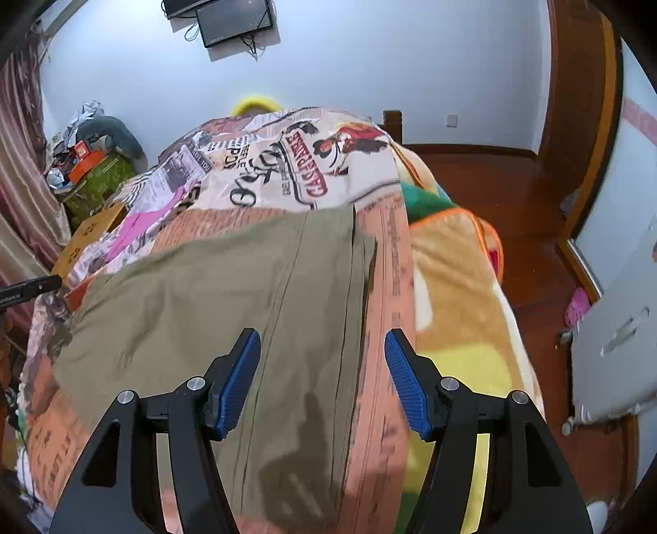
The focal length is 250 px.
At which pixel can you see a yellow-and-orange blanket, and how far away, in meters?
[455, 296], 0.248 meters

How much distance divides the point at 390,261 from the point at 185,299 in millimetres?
231

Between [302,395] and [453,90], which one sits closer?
[302,395]

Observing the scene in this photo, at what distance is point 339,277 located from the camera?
24.9cm

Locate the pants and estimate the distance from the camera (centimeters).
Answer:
[230, 296], 24.1 centimeters

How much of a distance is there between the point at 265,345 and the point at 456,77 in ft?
5.91

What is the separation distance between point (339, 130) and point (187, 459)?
559 millimetres

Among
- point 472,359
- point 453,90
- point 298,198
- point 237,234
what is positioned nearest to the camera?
point 472,359

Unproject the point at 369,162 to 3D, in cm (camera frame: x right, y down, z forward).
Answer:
(8.1, -18.6, 39.6)

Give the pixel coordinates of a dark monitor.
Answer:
(233, 19)

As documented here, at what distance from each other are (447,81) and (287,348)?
5.758 feet

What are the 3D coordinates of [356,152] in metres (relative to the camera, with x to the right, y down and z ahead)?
(0.063, -0.214, 0.415)

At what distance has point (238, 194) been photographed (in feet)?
1.30

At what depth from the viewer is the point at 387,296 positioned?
25.9cm

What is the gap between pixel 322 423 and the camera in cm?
16.5

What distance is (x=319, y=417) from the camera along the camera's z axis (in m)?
0.17

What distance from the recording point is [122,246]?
0.44m

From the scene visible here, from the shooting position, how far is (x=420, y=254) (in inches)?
11.11

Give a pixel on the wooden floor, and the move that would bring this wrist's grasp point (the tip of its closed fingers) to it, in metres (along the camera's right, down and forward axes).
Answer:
[513, 193], offset (1.183, -0.525, 1.044)

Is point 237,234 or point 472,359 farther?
point 237,234

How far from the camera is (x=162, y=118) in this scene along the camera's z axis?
3.901ft
